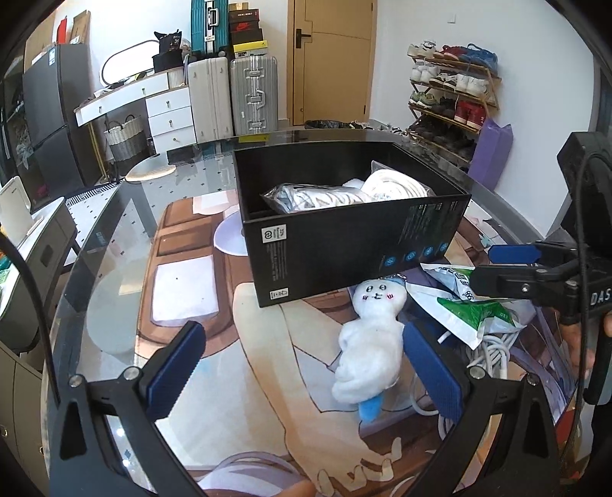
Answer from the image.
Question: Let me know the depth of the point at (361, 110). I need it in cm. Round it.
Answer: ~224 cm.

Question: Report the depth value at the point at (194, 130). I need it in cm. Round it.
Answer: ~145 cm.

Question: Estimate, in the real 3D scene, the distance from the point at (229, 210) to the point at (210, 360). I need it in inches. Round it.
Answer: ~7 in.

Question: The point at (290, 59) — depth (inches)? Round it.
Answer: ~64 in.

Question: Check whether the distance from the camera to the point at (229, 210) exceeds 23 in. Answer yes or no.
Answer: No.

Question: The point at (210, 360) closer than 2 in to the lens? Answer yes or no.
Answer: No.

